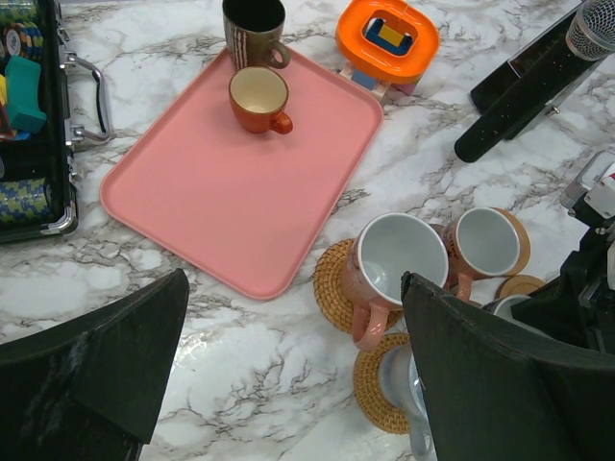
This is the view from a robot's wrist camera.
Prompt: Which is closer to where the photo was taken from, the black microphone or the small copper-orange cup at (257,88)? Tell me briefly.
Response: Looks like the black microphone.

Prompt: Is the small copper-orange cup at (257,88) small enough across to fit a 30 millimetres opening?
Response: no

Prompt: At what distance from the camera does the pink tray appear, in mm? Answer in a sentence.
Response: The pink tray sits about 417 millimetres away.

